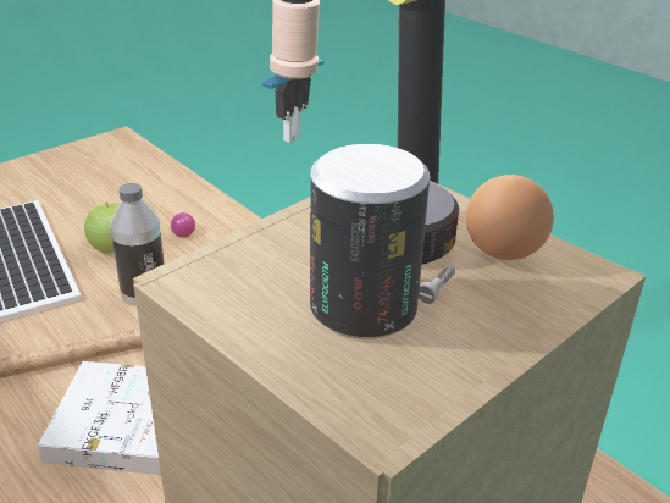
Tell me: the bottle at (134, 239) or the can at (366, 238), which is nearer the camera? The can
Say which is nearer to the lens: the bolt at (433, 288) or the keyboard at (16, 263). The bolt
Along the viewing direction, how far away is the spot at pixel (378, 463)? 44.0cm
So how far away from us is the spot at pixel (370, 347) in this picture? 52.3cm
Which has more distance from the camera: the spot at pixel (32, 210) or the spot at pixel (71, 291)? The spot at pixel (32, 210)
Depth-wise, the spot at pixel (133, 210) or the spot at pixel (322, 366): which comes first? The spot at pixel (322, 366)
What's the spatial distance between the can at (366, 238) and the bolt at (433, 288)? 9.5cm
